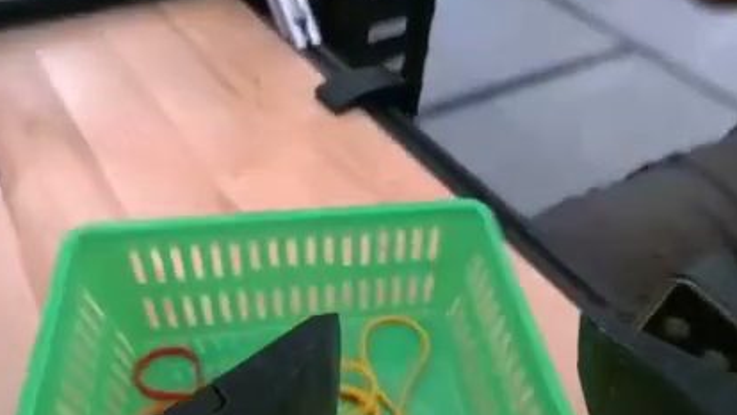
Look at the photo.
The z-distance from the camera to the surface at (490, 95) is 1911 mm.
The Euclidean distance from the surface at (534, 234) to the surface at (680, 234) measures 344 mm.
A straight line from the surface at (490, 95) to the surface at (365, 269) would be 1769 mm long.
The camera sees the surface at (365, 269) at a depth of 236 mm.
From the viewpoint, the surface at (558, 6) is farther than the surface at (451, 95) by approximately 543 mm.
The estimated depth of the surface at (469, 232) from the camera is 225 mm.
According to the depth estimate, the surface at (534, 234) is 296 mm from the camera.
